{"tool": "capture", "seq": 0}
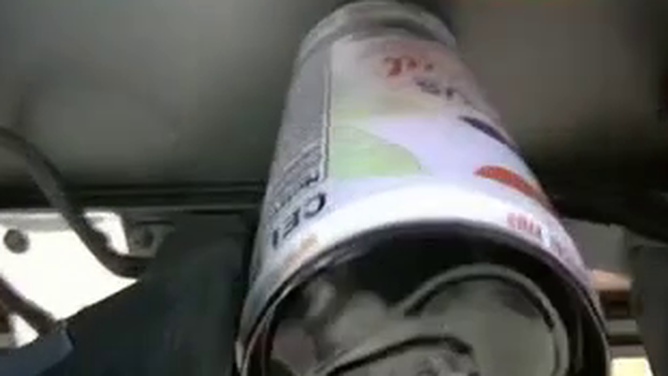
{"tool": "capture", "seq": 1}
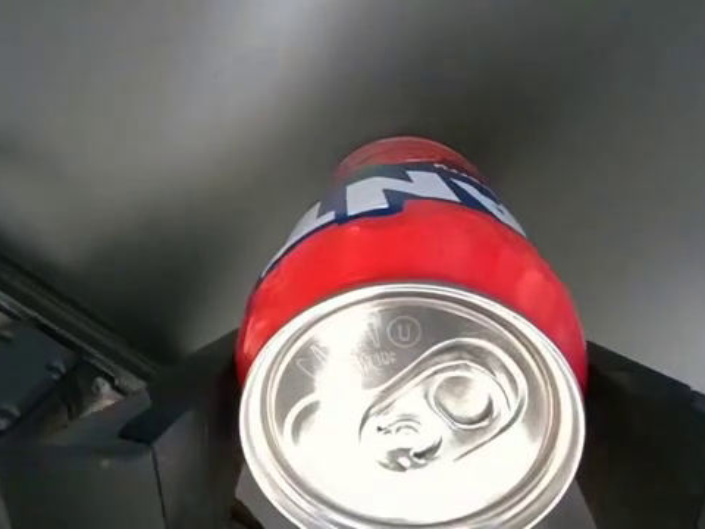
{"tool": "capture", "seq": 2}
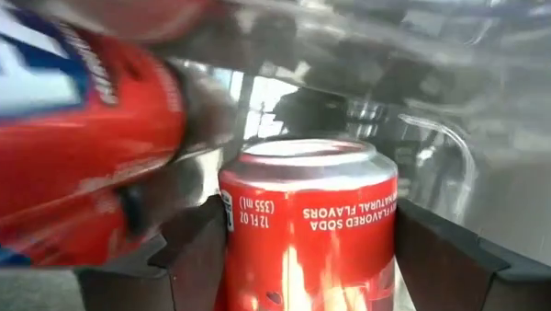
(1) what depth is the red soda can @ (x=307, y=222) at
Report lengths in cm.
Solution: 7.5
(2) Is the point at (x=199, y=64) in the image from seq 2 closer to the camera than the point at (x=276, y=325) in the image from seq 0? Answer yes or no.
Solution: no
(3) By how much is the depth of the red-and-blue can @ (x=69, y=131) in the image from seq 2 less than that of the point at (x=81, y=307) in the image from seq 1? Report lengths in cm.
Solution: 14.6
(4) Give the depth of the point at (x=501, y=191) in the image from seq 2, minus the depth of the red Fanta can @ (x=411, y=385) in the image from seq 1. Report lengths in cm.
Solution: 6.3
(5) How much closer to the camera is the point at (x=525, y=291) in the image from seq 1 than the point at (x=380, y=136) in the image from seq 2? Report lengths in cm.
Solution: 6.6
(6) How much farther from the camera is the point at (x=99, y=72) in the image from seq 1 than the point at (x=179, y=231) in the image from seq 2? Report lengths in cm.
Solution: 10.8
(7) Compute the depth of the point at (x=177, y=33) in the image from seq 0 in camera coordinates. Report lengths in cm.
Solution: 24.7
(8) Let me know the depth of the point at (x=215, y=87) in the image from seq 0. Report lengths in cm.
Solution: 25.6
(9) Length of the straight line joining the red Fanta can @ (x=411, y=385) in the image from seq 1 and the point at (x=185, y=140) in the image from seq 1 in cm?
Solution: 15.3
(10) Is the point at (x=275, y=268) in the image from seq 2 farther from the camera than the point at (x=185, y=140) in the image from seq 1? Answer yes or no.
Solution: no
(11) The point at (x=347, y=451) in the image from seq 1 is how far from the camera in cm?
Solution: 8.5
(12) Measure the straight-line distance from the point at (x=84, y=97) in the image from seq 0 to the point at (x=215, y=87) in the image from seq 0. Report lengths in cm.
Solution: 5.0
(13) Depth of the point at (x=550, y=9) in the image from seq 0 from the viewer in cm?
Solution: 23.2
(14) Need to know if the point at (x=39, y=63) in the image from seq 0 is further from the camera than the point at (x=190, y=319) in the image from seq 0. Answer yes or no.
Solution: yes
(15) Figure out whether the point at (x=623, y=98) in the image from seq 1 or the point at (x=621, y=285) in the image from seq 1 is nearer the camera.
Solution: point at (x=623, y=98) in the image from seq 1
